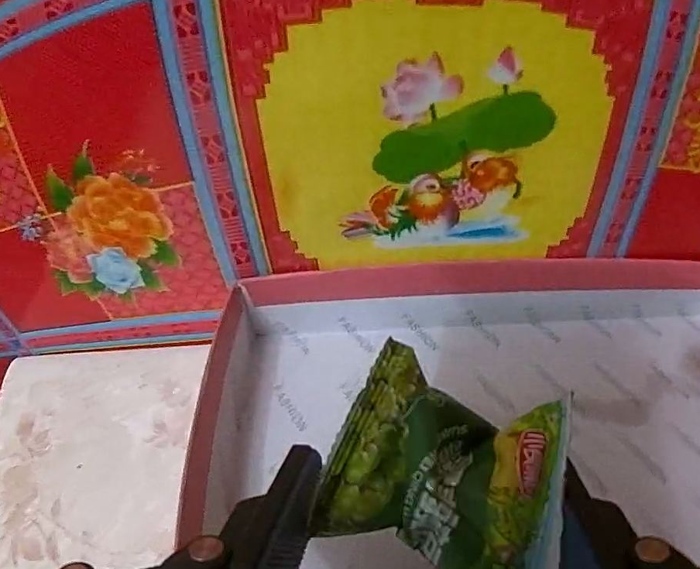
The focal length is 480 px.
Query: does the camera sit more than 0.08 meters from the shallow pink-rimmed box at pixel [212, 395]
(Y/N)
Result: Y.
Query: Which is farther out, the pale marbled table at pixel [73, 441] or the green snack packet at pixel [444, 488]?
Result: The pale marbled table is farther.
